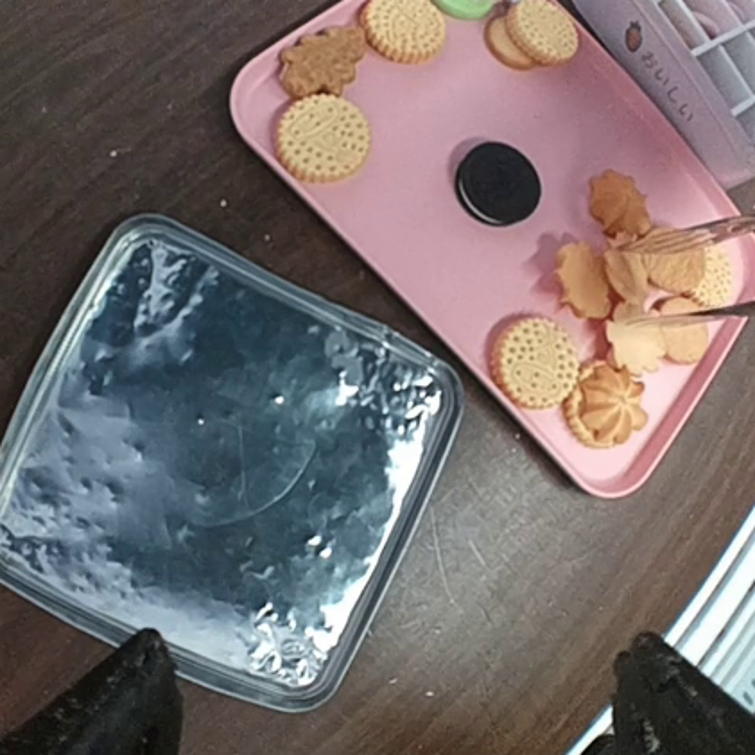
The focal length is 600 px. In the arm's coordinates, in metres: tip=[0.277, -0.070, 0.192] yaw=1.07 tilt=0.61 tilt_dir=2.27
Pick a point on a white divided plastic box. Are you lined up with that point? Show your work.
White divided plastic box: pixel (662, 72)
Where the gripper would land if lowered straight down: (300, 525)
Error right in the image ≈ 0.214 m
Error up in the image ≈ 0.268 m
Image right, in the arm's axes = (cos(yaw), sin(yaw)) = (cos(1.07), sin(1.07)) = (0.480, 0.877)
Image up, in the arm's axes = (-sin(yaw), cos(yaw)) = (-0.877, 0.480)
Move = error right × image right + error up × image up = 0.214 × (0.480, 0.877) + 0.268 × (-0.877, 0.480) = (-0.132, 0.316) m
Goal = tip + move = (0.277, -0.070) + (-0.132, 0.316) = (0.145, 0.246) m
Distance to move = √((-0.132)² + 0.316²) = 0.342 m
Lined up (within 0.02 m)? 0.342 ≥ 0.02, so no
